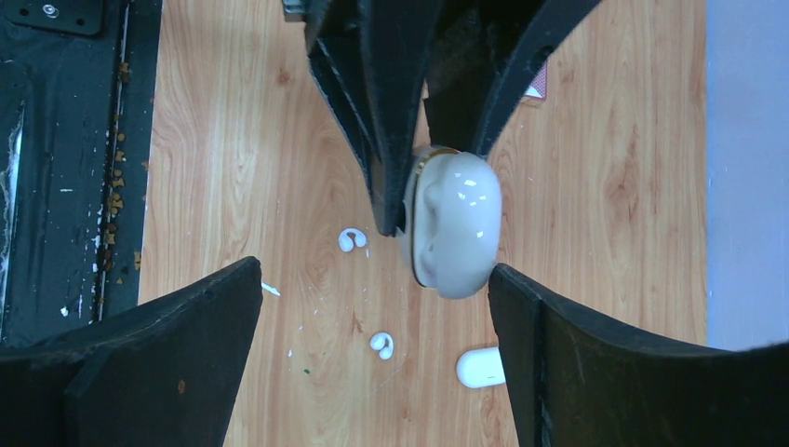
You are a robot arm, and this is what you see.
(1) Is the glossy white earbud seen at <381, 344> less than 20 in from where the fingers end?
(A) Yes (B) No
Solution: (A)
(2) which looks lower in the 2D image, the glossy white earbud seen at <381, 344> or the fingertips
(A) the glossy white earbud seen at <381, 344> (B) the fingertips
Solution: (A)
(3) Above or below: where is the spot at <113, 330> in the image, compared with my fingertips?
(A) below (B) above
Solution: (A)
